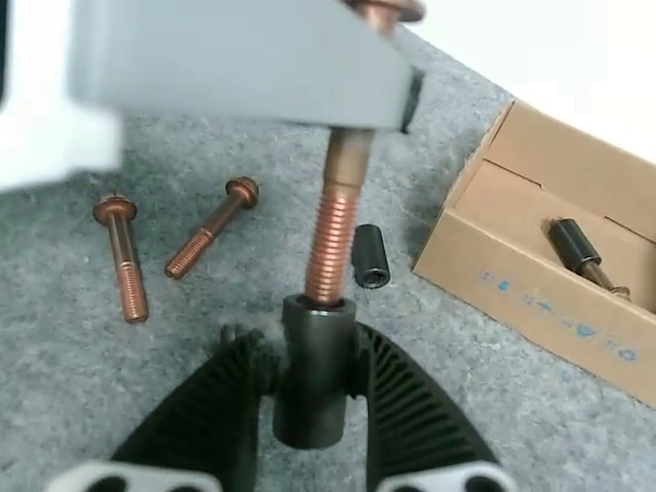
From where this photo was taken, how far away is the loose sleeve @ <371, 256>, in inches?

About 10 in from the camera.

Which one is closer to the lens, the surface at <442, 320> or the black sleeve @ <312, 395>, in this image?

I'd say the black sleeve @ <312, 395>.

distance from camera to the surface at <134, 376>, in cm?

I'd say 19 cm.

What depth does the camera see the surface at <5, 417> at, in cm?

Approximately 17 cm.

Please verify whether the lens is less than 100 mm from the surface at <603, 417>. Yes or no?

No

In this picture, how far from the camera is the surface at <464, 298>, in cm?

Maybe 26 cm.

